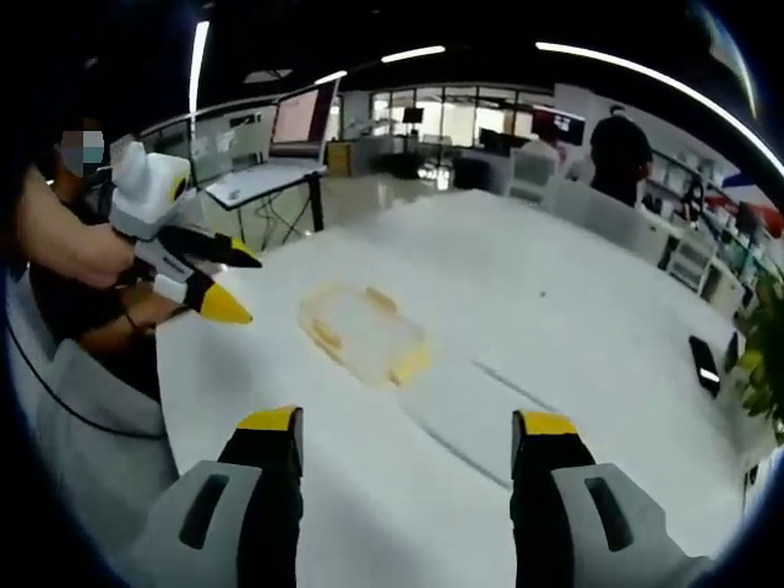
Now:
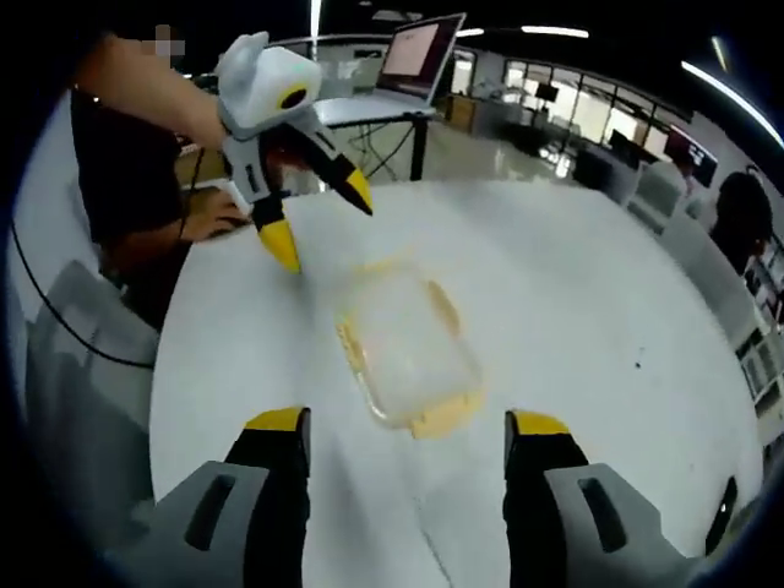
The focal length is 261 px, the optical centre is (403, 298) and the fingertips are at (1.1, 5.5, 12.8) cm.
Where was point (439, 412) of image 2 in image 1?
[404, 364]
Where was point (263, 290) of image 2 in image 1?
[231, 343]
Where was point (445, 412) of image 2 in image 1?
[408, 362]
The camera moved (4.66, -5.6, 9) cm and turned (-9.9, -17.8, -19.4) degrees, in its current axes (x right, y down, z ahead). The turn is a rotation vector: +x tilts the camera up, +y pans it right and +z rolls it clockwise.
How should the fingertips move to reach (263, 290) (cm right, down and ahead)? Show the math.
Same point in image 1: (231, 343)
Lens distortion: too large to triangulate
Depth by eye ≈ 27.8 cm
Right of the camera ≈ -16.5 cm
Down from the camera ≈ -0.9 cm
Offset = (right, down, depth) − fingertips = (-16.5, -0.9, 27.8) − (1.1, 5.5, 12.8) = (-17.6, -6.4, 15.0) cm
Between the fingers? no
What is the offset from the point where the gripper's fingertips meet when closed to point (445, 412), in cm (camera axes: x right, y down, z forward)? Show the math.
Same point in image 1: (408, 362)
Lens distortion: too large to triangulate
Depth by eye ≈ 20.2 cm
Right of the camera ≈ 3.5 cm
Down from the camera ≈ 9.6 cm
Offset = (right, down, depth) − fingertips = (3.5, 9.6, 20.2) − (1.1, 5.5, 12.8) = (2.4, 4.1, 7.4) cm
Between the fingers? no
